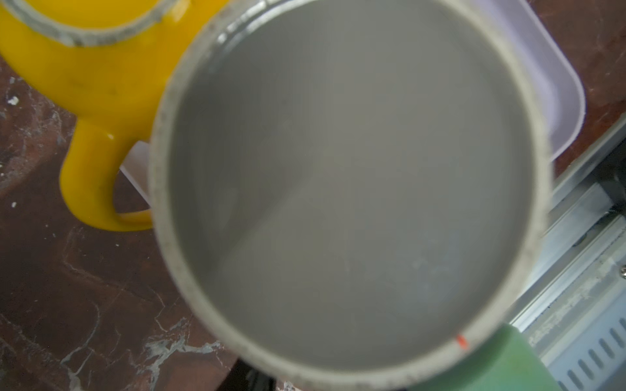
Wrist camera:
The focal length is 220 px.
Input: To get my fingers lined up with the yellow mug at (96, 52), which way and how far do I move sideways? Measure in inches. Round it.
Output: Left: 2 inches.
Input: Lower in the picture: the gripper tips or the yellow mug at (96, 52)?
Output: The gripper tips.
